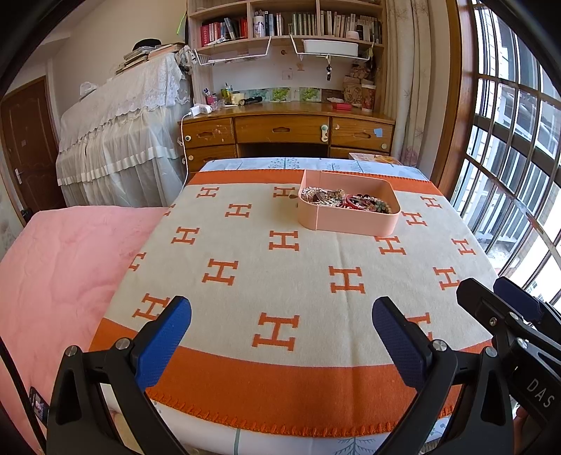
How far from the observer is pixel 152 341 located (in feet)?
0.226

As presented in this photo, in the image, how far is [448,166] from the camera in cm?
69.4

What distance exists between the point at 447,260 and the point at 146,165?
1.440 m

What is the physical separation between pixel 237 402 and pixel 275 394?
0.039m

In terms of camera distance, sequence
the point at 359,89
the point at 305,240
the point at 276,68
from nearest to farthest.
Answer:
the point at 305,240, the point at 359,89, the point at 276,68

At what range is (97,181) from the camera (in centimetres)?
113.0

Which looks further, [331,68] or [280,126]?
[331,68]

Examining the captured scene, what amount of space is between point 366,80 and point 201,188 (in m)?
1.312

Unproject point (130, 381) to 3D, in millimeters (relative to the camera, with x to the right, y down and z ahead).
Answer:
(-48, 47, 45)

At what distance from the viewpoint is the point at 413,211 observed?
38.5 cm

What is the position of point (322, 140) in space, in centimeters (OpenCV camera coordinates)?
(22.1, -49.4, 100.6)

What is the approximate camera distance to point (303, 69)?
3.762ft

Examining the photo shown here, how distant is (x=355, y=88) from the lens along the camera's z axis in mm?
1059

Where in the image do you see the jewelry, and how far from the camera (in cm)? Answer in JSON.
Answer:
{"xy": [345, 200], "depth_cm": 38.0}

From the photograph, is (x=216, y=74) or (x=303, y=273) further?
(x=216, y=74)

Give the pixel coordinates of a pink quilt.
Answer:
(63, 273)

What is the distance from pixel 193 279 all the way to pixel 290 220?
7.45 inches

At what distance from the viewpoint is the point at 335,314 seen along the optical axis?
23.7 centimetres

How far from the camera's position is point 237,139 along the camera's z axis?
1.059 meters
